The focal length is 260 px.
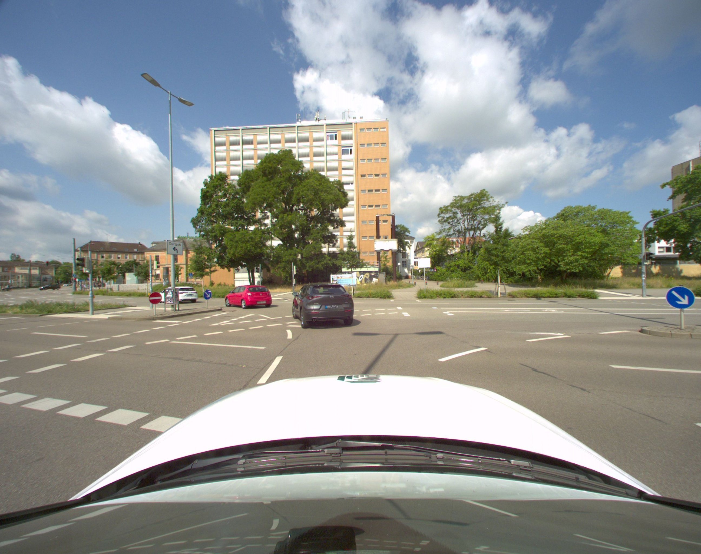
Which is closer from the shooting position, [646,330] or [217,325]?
[646,330]

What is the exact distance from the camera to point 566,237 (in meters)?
23.2

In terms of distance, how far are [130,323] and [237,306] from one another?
21.7 feet

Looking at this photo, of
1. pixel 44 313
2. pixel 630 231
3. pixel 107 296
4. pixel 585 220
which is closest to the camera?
pixel 44 313

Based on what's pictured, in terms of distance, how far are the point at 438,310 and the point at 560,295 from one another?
12.7 m

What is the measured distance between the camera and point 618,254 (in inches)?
1018

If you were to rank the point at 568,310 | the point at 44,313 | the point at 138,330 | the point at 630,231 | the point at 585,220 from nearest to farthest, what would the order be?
the point at 138,330, the point at 568,310, the point at 44,313, the point at 630,231, the point at 585,220

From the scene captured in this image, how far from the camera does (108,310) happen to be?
17067 mm

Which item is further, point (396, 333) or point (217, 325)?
point (217, 325)

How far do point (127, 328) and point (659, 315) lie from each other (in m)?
20.5

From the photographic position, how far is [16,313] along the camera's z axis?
1632 cm

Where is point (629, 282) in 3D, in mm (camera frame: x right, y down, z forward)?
(25733, 605, 24656)

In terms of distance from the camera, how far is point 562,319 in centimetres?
967

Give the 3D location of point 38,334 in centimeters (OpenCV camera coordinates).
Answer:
(-1068, 197, 883)

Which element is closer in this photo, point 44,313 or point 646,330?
point 646,330

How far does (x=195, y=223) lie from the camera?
3471cm

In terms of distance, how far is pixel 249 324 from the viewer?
396 inches

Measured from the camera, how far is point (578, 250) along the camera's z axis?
2285cm

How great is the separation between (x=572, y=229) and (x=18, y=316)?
39991 mm

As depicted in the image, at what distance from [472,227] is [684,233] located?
2581cm

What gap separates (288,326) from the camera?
923 cm

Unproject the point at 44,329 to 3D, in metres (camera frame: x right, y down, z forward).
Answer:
(-11.91, 2.04, 10.04)

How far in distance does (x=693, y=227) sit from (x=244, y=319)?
42.3m
